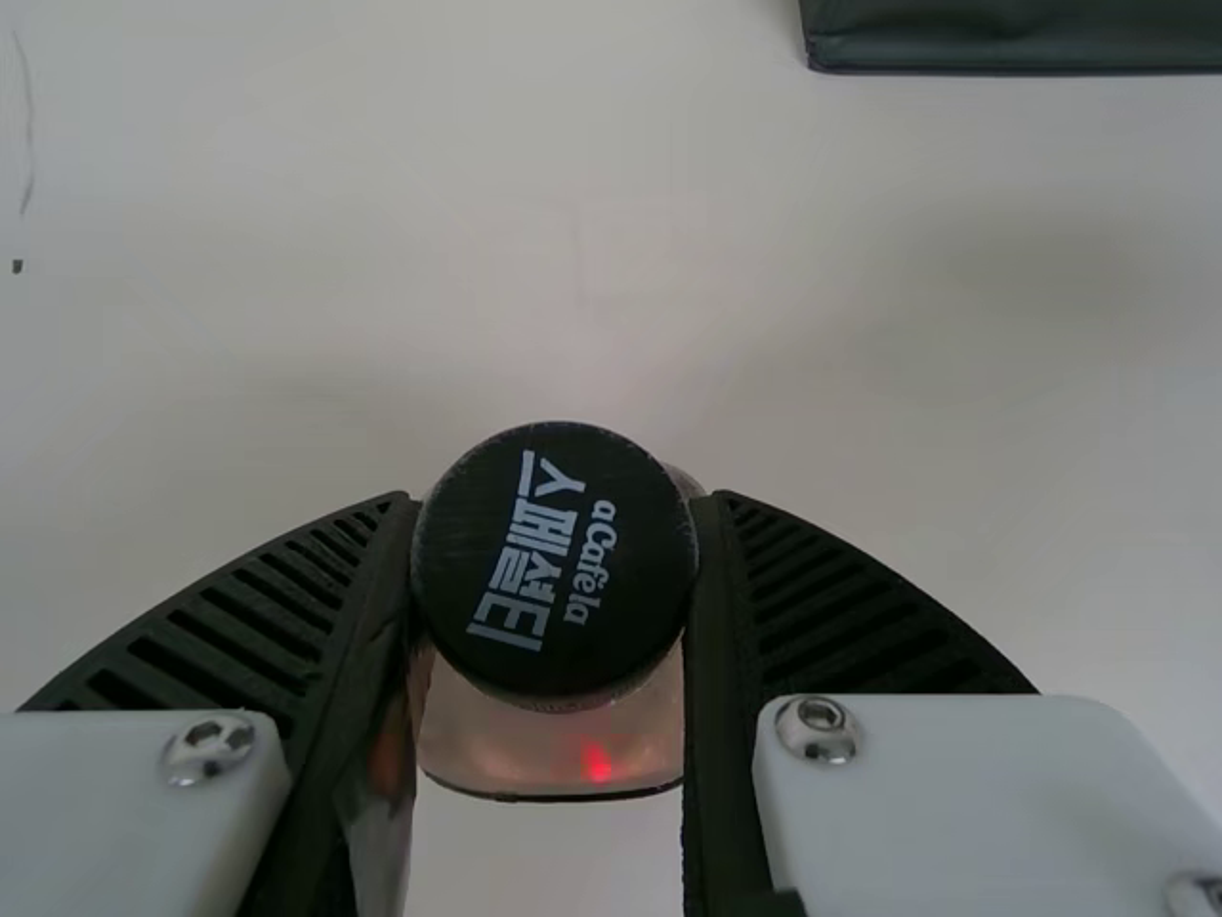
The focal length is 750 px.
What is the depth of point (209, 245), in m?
0.31
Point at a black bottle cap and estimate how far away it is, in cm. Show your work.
Position in the image: (554, 553)
Edge pixels: (554, 423), (554, 707)
Apparent size = 707 - 423 = 284 px
Real size ≈ 4.0 cm
Distance = focal length * real size / apparent size = 750 * 4.0 / 284 = 10.6 cm
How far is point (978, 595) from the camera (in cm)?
28.6
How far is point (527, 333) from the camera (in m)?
0.31
